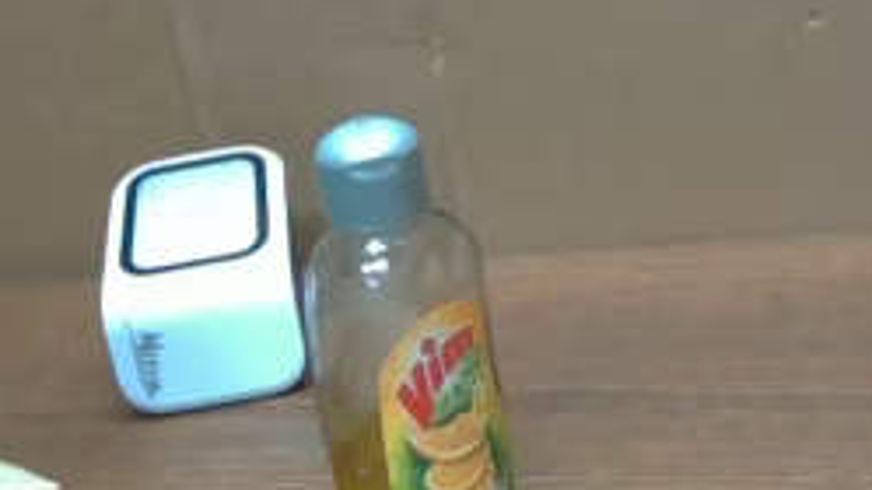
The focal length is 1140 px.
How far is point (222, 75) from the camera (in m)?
0.639
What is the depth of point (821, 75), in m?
0.559
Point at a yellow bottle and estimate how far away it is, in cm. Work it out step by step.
Pixel: (393, 281)
Opposite edges: (316, 389), (492, 359)
Size in the image = sqrt((492 - 316)^2 + (389 - 359)^2) = 179 px
Physical size ≈ 5.5 cm
Distance from the camera = focal length * physical size / size in the image = 1140 * 5.5 / 179 = 35.0 cm
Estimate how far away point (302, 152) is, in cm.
64.8
